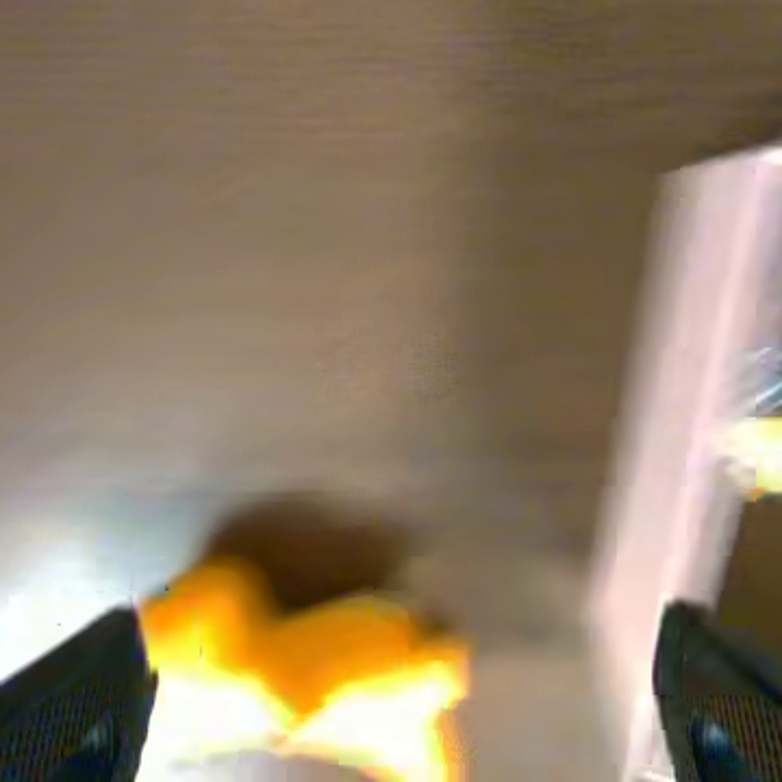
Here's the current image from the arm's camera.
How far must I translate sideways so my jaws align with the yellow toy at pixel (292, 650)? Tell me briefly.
Just about 4.9 centimetres to the left.

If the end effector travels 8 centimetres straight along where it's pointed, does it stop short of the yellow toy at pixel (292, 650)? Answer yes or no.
yes

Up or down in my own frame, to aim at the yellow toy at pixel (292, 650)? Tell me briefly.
The answer is down.

